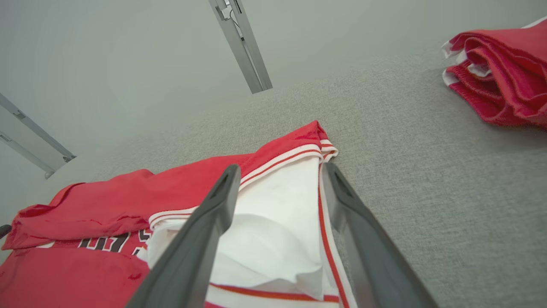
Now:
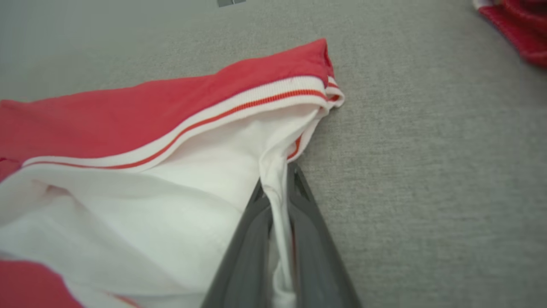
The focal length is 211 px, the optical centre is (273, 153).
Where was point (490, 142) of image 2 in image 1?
[462, 182]
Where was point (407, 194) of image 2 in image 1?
[411, 220]
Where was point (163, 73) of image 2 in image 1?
[232, 152]
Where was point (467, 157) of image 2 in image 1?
[447, 193]
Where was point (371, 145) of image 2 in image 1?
[384, 191]
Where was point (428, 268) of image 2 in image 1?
[430, 264]
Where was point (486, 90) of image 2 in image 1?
[457, 146]
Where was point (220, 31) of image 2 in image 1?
[265, 117]
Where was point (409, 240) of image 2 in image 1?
[416, 248]
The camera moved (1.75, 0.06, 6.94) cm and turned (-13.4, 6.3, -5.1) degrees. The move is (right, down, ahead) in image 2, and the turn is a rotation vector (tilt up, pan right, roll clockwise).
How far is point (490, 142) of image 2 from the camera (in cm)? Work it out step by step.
Same point in image 1: (462, 182)
Lens distortion: too large to triangulate
Estimated depth: about 9.3 cm
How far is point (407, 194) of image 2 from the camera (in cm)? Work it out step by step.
Same point in image 1: (411, 220)
Lens distortion: small
Without the rotation = (411, 220) rotated by (13.4, -6.3, 5.1) degrees = (371, 176)
Parallax in x = 371 - 407 = -36 px
Pixels from centre = 371 - 273 = 98 px
Depth = (focal length * move right - pixels from centre * move ahead) / parallax = (211 * 1.75 - 98 * 6.94) / (-36) = (369.25 - 680.12) / (-36) = -310.87 / (-36) = 8.6 cm
